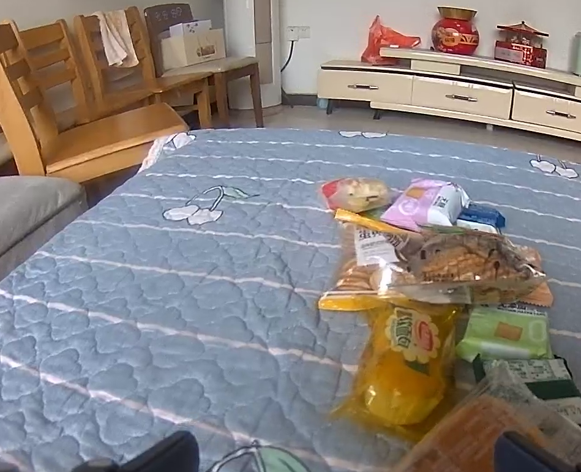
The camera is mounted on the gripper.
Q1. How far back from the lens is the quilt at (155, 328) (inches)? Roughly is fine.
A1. Around 12 inches.

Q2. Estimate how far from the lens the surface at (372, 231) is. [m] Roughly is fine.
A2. Approximately 0.32 meters.

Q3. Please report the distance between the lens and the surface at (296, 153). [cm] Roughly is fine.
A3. That's 64 centimeters.

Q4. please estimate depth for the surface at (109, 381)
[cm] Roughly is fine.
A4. I'd estimate 27 centimeters.

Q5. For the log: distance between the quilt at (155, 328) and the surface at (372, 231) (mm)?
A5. About 169 millimeters, straight-line.

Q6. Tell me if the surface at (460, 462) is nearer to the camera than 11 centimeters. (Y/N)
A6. N.

